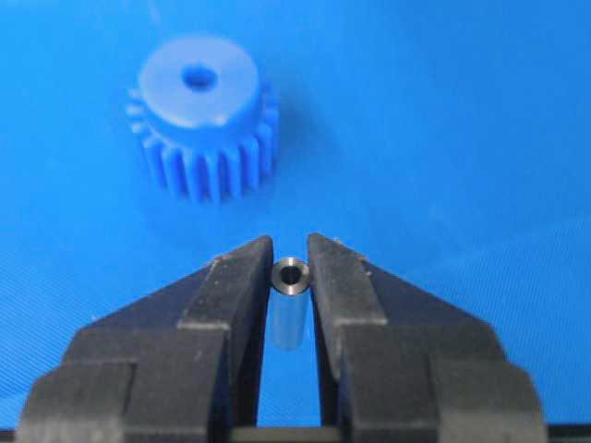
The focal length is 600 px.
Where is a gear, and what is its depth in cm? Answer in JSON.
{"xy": [201, 110], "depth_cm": 23.2}
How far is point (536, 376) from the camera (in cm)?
23.0
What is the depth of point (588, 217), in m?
0.269
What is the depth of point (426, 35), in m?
0.328
